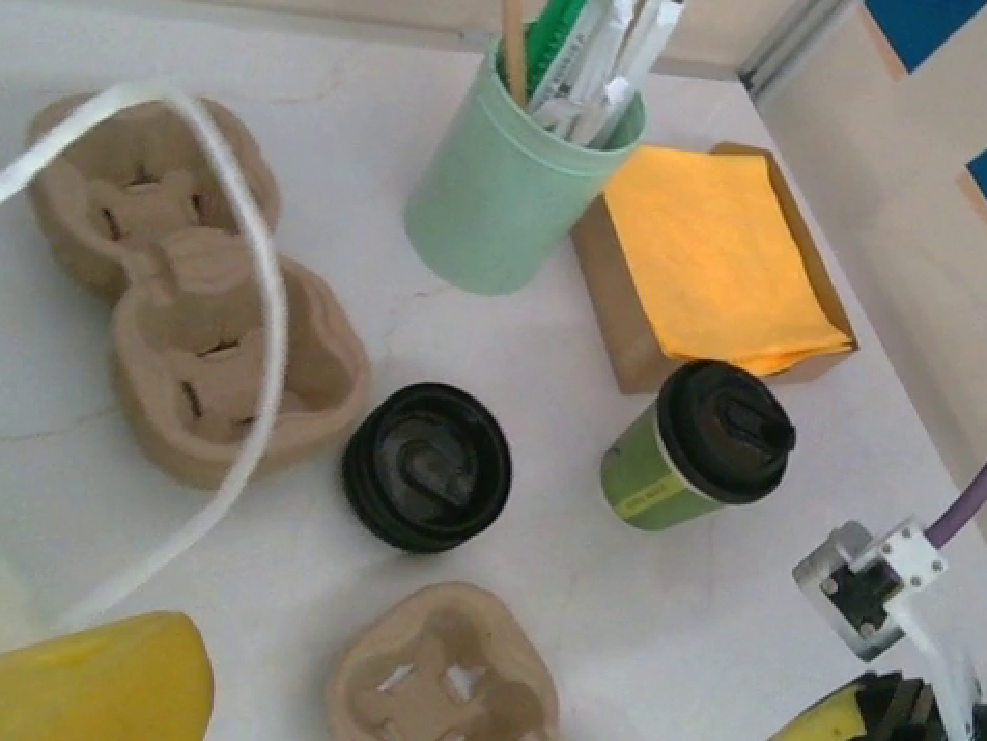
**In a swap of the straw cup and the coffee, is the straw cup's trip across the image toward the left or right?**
right

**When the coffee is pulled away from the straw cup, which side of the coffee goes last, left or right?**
left

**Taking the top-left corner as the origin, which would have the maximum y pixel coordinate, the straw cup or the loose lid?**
the loose lid

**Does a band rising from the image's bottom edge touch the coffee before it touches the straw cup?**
yes

